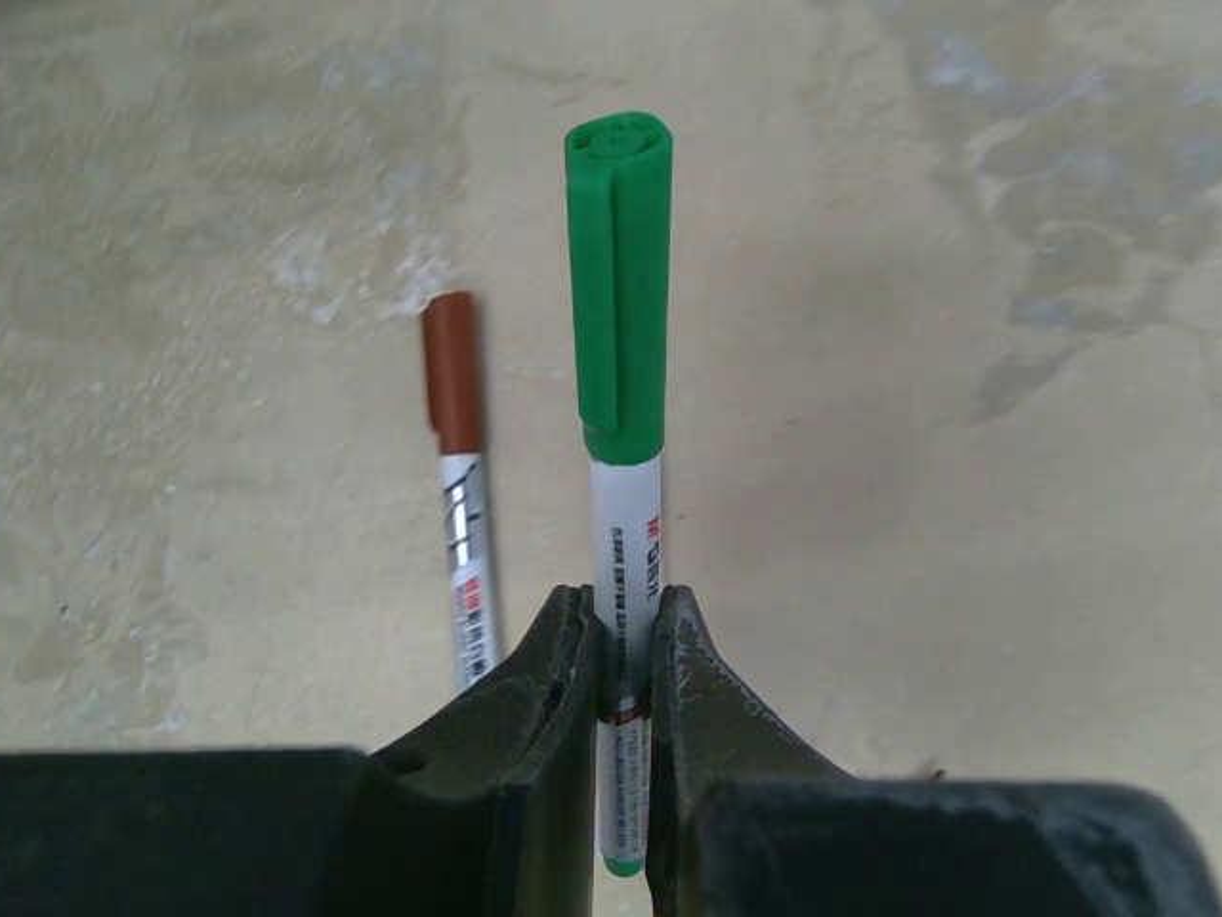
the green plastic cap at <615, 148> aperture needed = 0.4 in
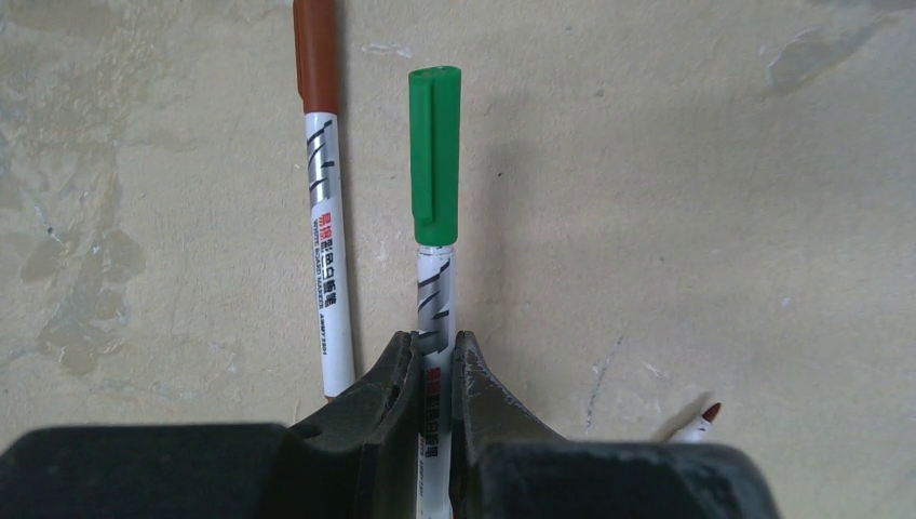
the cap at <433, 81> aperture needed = 0.4 in
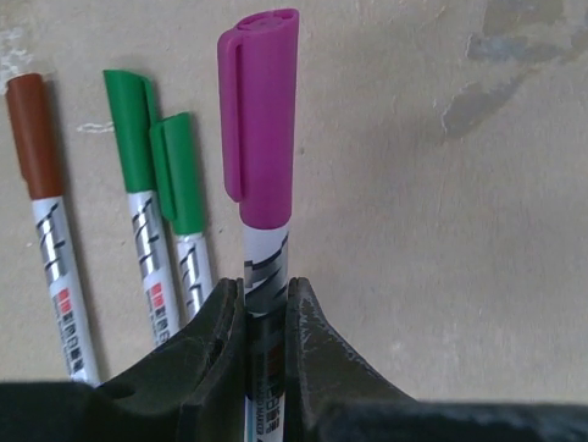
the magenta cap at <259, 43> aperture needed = 0.5 in
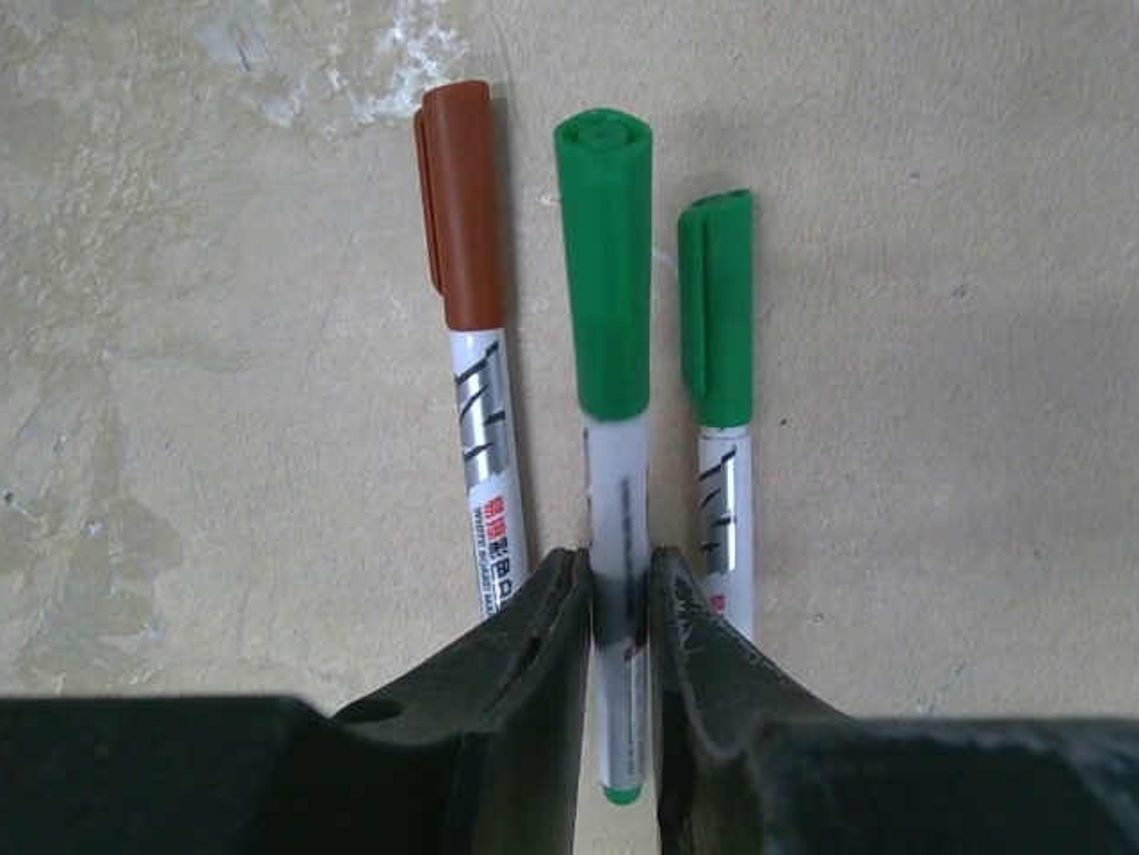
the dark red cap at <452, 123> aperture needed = 0.5 in
